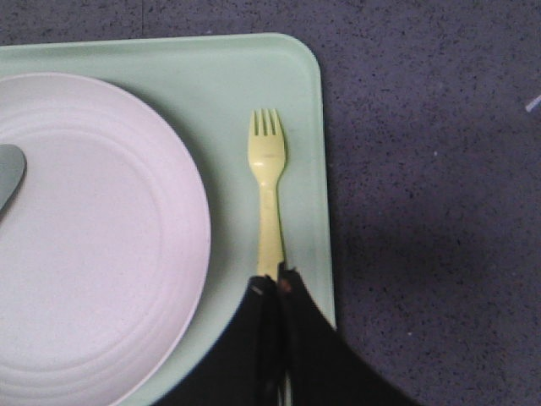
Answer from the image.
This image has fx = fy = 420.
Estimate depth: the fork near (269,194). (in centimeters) 28.8 centimeters
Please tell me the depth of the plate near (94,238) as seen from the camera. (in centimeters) 28.8 centimeters
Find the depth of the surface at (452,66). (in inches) 12.0 inches
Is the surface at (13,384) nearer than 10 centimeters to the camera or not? no
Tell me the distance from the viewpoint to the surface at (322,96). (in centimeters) 30.4 centimeters
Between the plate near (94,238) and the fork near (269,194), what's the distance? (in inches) 4.9 inches
